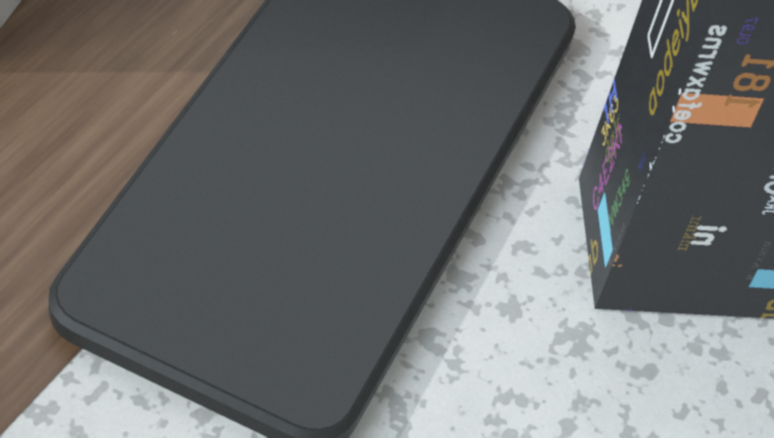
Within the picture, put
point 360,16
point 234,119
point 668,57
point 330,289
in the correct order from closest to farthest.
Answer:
1. point 668,57
2. point 330,289
3. point 234,119
4. point 360,16

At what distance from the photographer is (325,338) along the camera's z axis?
1.218ft

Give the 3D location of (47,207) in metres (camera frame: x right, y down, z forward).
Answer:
(-0.078, -0.003, 0.393)

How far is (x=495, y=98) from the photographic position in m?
0.421

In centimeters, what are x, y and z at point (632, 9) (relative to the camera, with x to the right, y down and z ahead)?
(6.6, -5.6, 45.9)

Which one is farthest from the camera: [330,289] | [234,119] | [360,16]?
[360,16]

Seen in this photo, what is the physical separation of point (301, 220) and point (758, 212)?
0.334 feet

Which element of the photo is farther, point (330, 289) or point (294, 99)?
point (294, 99)

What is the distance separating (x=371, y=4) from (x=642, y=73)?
0.306ft

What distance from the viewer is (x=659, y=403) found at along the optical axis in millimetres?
383

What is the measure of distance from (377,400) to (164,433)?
0.154 feet

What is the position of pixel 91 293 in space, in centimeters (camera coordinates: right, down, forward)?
(-6.4, 1.6, 37.0)

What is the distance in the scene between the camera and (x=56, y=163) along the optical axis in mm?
401

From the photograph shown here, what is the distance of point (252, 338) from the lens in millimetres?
369

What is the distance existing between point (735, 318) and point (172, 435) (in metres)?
0.135

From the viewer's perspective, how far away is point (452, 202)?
0.399 metres

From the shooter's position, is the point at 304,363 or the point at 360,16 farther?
the point at 360,16

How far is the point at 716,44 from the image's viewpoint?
0.326 metres

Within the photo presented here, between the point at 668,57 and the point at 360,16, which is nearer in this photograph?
the point at 668,57

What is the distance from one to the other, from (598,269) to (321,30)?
9.4cm

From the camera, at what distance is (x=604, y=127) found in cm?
39.6

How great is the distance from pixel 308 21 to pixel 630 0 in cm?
9.2

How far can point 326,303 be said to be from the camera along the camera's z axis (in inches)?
14.84
